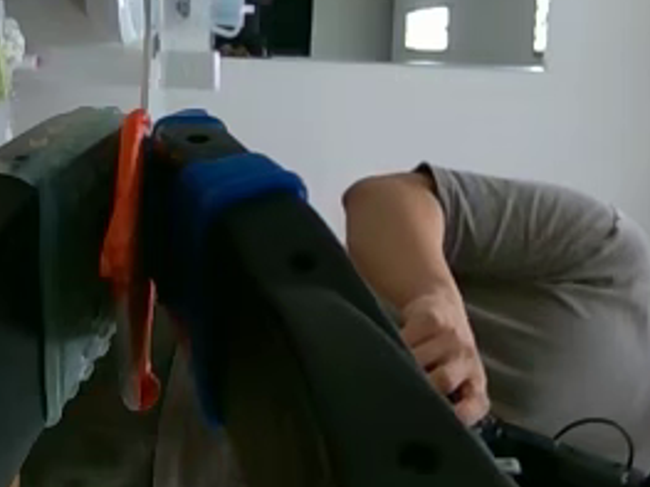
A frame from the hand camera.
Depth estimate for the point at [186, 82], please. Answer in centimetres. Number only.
219.2

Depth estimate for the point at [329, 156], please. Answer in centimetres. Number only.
251.7

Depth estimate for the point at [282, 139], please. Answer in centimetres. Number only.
249.8

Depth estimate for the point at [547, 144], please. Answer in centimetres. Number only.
253.7

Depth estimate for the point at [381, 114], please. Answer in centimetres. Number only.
250.6

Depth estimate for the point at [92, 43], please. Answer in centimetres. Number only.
229.9

